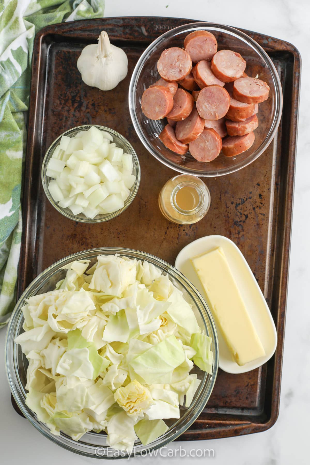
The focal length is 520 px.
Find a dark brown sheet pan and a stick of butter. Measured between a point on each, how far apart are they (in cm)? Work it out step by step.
Dark brown sheet pan: at (141, 222), depth ≈ 56.8 cm
Stick of butter: at (228, 306), depth ≈ 55.8 cm
Offset in the image plane ≈ 13.0 cm
Depth offset = 56.8 - 55.8 = 1.0 cm
Distance = √(offset in the image plane² + depth offset²) = √(13.0² + 1.0²) = 13.0 cm
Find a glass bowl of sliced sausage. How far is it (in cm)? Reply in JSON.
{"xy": [205, 99], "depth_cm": 51.3}
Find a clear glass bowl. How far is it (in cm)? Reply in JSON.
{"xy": [90, 437], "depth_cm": 51.1}
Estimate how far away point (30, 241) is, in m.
0.56
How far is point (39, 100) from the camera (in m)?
0.56
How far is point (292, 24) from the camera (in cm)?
61.5
